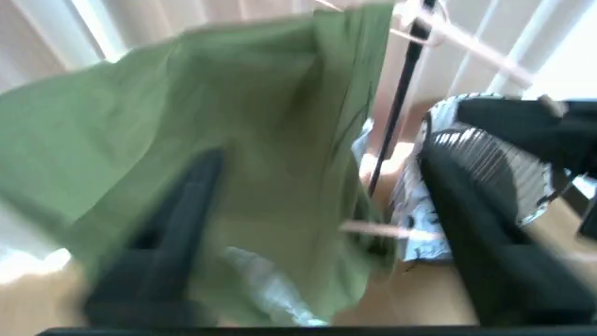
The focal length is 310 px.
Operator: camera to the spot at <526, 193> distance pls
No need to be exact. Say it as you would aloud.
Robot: Eighty-three centimetres
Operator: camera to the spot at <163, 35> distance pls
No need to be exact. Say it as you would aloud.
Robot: Sixty-three centimetres
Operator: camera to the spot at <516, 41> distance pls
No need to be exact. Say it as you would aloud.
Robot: Ninety-seven centimetres
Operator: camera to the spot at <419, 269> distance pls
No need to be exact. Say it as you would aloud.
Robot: One hundred eight centimetres
